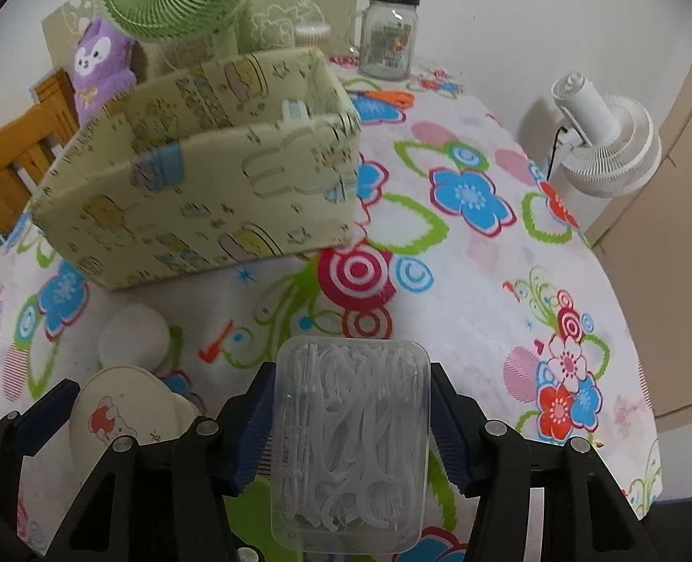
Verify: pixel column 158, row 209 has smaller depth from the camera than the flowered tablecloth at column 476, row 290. Yes.
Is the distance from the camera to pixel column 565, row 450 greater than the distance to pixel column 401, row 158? No.
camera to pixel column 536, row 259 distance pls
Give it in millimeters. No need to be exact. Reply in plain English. It's 207mm away.
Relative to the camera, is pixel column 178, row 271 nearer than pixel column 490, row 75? Yes.
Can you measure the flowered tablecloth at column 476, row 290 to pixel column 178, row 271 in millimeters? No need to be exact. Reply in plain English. Best guess: 198mm.
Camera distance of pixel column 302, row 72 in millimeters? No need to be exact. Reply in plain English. I'd estimate 210mm.
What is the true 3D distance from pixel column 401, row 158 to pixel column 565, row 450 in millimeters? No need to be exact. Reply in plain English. Around 258mm.
